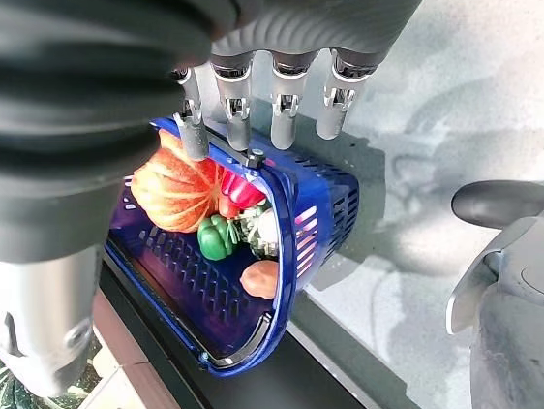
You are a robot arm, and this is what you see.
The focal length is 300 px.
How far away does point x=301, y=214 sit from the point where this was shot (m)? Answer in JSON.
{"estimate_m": 0.366}
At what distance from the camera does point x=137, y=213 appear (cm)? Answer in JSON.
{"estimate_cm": 62.9}
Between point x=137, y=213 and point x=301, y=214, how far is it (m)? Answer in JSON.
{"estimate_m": 0.410}
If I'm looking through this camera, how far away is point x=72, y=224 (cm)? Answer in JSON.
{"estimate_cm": 5.3}
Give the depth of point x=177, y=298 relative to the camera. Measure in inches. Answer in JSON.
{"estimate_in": 20.1}
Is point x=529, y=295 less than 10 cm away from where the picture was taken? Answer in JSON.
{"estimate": false}
